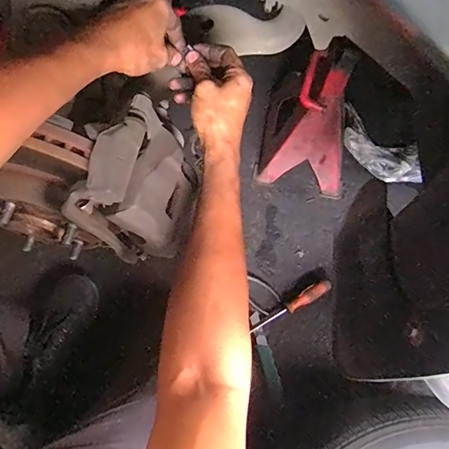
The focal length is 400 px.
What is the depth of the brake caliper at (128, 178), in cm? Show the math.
Edge pixels: (167, 102), (100, 240)
True span ≈ 16.8 cm
Span in the image = √((167 - 100)² + (240 - 102)²) = 153 px
Depth = focal length · true span / span in the image = 400 · 16.8 / 153 = 43.9 cm
